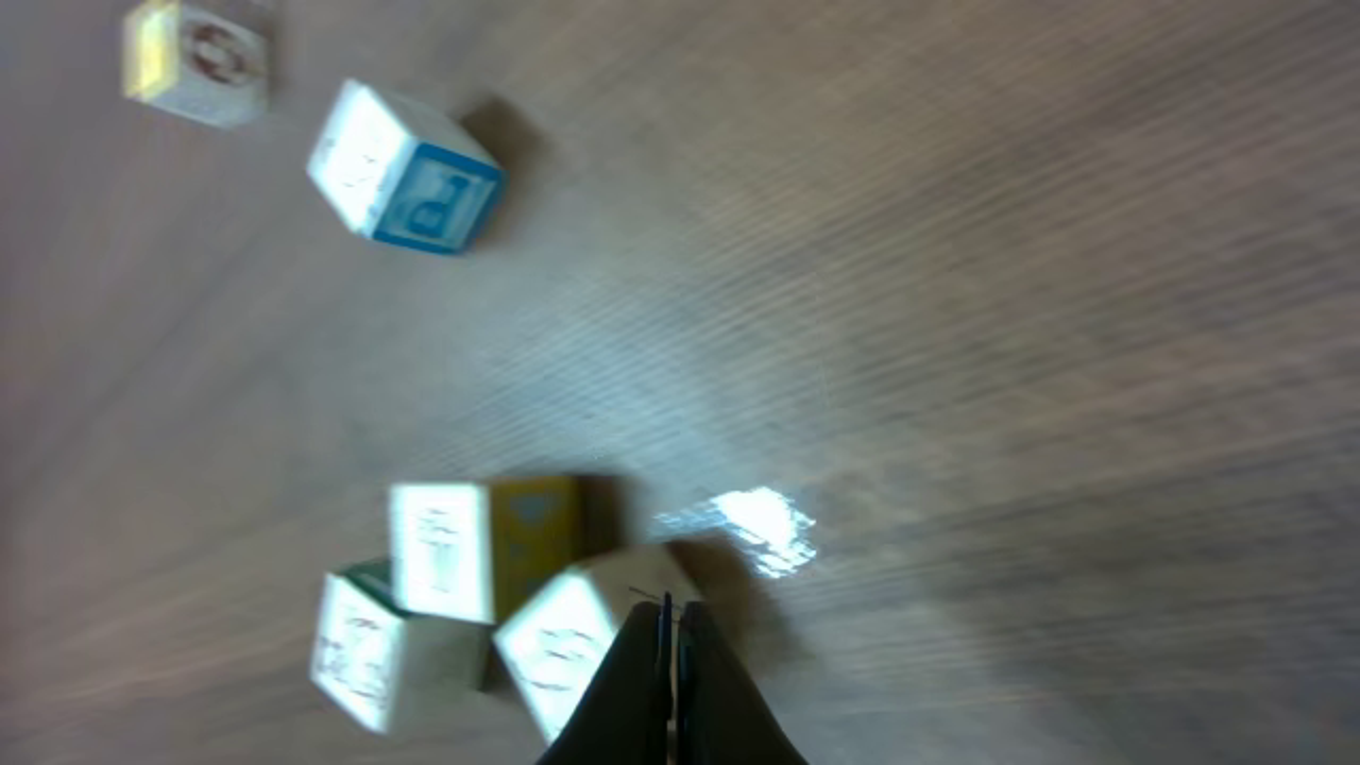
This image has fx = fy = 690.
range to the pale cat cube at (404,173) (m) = 0.167
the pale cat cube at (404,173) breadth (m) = 0.047
